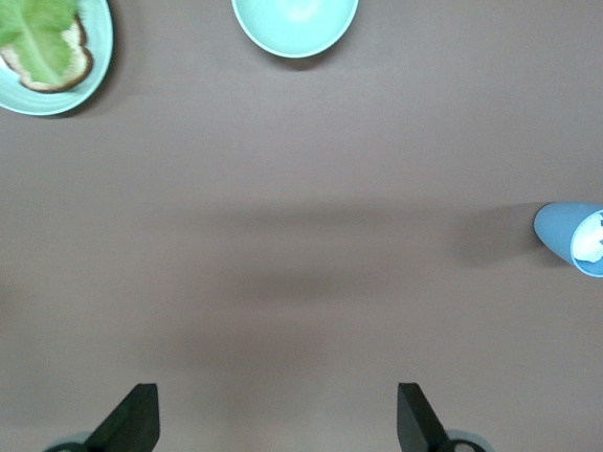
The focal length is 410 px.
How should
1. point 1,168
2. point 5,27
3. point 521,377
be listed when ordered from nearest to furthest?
1. point 5,27
2. point 1,168
3. point 521,377

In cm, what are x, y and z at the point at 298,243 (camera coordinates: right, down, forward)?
(-0.4, 2.4, 55.0)

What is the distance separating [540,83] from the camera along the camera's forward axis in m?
0.49

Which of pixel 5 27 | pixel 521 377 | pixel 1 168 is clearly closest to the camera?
pixel 5 27

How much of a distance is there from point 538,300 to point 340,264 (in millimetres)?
285

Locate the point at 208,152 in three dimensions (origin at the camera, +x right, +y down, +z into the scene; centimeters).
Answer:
(-11.9, -9.4, 52.3)

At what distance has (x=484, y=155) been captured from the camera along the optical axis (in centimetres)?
51.5

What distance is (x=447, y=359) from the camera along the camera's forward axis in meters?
0.59

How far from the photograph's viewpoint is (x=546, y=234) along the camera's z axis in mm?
494

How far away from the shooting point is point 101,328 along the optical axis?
58.9cm

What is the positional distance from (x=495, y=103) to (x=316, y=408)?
49.7 centimetres

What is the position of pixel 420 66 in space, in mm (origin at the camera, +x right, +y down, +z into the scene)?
(143, -192, 492)

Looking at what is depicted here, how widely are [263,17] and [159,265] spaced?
344mm

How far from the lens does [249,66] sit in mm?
497

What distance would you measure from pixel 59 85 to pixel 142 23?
0.12m

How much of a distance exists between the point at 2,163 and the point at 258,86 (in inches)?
13.86

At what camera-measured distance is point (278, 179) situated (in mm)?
530

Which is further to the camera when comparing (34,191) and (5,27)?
(34,191)

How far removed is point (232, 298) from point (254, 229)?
107 mm

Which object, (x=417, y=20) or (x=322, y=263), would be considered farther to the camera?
(x=322, y=263)

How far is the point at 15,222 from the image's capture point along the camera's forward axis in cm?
55.3

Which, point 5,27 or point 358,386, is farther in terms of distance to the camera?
point 358,386

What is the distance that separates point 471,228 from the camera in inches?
21.21
